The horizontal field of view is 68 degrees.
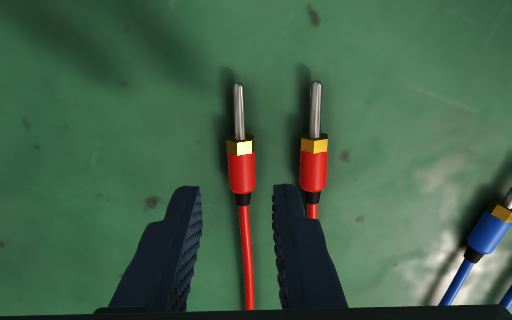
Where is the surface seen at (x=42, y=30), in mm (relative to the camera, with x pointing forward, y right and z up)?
(193, -108, 65)

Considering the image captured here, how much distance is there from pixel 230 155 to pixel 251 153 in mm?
11

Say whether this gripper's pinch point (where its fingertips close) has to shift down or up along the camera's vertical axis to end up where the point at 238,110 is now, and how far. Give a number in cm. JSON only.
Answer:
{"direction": "up", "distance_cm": 4.5}

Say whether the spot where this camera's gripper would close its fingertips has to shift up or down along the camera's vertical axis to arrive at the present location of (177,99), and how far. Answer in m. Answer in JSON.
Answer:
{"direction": "up", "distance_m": 0.052}

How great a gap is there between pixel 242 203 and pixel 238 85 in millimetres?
67

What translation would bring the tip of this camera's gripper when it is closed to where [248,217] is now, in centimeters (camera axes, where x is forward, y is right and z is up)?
(6.2, 0.4, -1.4)

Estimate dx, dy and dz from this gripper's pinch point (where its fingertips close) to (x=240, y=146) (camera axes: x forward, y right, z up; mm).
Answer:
(39, 0, 27)

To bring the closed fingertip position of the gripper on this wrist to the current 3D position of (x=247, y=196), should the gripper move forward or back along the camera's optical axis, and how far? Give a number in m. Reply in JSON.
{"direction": "forward", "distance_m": 0.054}

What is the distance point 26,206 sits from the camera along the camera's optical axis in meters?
0.229

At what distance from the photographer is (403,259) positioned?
24.7 centimetres

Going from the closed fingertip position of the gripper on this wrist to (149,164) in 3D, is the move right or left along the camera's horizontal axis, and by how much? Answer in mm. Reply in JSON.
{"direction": "left", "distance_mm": 53}

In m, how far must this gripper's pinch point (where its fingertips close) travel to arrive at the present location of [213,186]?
0.066

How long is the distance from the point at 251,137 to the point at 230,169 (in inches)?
0.82

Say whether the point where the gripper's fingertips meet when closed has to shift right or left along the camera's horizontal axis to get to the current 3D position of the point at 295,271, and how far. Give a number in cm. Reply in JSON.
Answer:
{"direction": "right", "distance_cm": 1.9}

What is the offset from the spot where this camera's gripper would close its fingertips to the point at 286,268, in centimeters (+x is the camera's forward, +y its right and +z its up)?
(-5.6, 1.6, -1.1)

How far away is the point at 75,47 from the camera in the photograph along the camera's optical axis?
0.645ft

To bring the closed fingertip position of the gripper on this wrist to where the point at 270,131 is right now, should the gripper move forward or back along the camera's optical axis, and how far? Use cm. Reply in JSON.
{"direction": "forward", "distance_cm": 5.2}

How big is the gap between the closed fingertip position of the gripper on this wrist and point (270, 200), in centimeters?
7.0

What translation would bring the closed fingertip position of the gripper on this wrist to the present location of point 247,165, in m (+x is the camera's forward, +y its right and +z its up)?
(0.044, 0.003, 0.016)

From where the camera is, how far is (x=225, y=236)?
0.783ft
